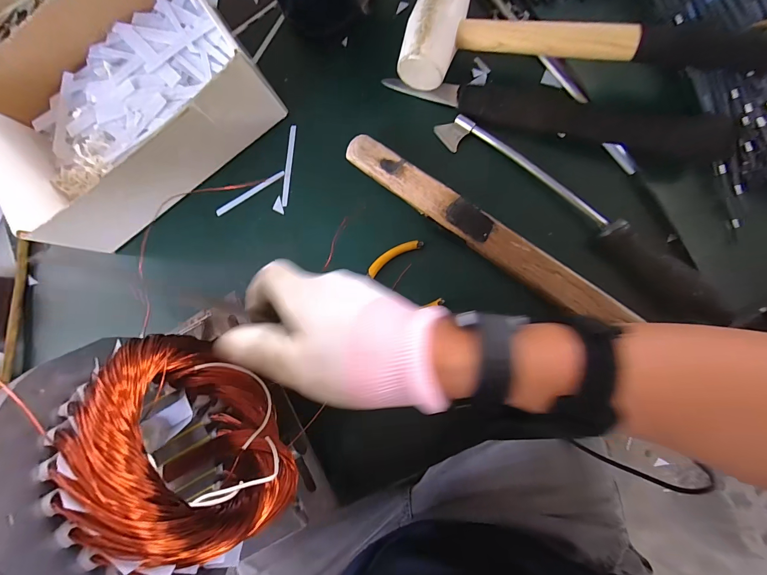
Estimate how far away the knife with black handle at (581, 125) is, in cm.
28.4
